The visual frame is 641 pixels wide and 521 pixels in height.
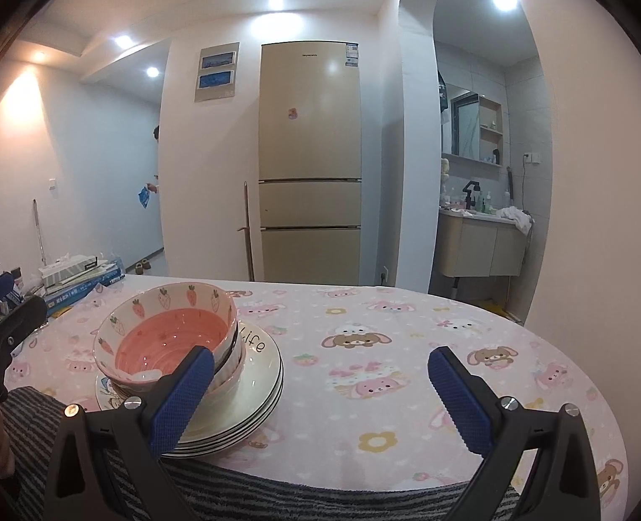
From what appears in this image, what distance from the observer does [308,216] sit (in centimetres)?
131.3

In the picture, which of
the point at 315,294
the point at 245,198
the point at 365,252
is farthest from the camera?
the point at 365,252

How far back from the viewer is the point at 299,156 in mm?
1225

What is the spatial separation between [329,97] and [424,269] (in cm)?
113.9

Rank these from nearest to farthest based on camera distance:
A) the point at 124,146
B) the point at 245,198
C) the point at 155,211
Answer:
the point at 245,198
the point at 124,146
the point at 155,211

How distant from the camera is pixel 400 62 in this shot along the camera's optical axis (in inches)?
45.11

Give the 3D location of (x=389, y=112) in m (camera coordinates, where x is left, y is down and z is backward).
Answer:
(-0.455, -0.996, -1.482)

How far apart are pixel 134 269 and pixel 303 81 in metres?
3.113

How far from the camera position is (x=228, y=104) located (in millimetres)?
1543

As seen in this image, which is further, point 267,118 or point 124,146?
point 124,146

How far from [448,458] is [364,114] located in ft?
6.341

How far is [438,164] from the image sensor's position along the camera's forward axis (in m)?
1.323

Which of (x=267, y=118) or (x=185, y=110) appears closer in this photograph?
(x=267, y=118)

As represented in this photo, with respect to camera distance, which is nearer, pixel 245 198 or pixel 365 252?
pixel 245 198

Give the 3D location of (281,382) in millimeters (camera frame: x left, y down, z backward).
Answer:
(37, 114, -222)

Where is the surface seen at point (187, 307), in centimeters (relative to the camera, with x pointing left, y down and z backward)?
(12.2, 4.2, -21.2)

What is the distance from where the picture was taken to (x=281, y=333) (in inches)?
14.68

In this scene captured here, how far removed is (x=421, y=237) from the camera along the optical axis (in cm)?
145.1

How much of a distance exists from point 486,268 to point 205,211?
2055mm

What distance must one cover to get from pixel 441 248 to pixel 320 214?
83.8 centimetres

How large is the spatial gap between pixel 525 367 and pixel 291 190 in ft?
3.989

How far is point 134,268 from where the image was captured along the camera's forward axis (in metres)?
2.835

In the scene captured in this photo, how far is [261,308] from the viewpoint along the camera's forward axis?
448 mm
